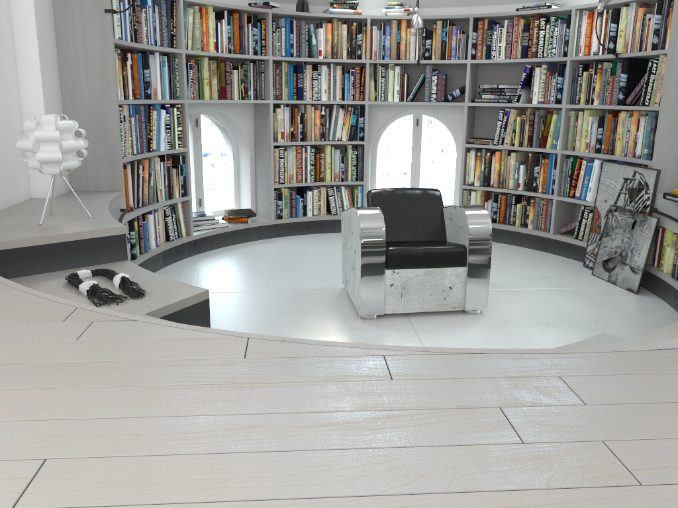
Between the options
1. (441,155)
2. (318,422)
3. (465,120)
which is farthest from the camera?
(441,155)

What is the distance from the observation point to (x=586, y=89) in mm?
4747

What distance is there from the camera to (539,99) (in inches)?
201

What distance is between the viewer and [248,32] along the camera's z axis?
16.8ft

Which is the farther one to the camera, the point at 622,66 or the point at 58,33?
the point at 622,66

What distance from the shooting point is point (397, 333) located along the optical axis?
3369 millimetres

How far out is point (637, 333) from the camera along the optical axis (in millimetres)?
3425

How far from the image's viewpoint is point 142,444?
1.08 metres

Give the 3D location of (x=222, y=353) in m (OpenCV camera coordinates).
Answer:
(-0.29, 0.29, 1.46)

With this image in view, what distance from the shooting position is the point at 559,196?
5.07 meters

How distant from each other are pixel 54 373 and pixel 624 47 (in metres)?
4.48

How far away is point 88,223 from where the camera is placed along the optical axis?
114 inches

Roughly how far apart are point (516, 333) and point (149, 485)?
279 cm

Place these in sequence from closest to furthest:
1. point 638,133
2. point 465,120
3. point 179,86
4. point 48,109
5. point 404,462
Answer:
point 404,462
point 48,109
point 638,133
point 179,86
point 465,120

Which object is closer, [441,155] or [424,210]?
[424,210]

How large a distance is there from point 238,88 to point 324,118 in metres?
0.88

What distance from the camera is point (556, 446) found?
1.09m

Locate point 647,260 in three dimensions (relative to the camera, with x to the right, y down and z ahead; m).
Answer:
(2.13, 0.17, 4.06)

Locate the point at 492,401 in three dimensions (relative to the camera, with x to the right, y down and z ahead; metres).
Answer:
(0.33, 0.35, 1.25)

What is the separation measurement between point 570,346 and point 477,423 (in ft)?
6.04

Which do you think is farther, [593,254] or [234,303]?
[593,254]

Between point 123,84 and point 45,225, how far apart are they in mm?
1486

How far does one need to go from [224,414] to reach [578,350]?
908 millimetres
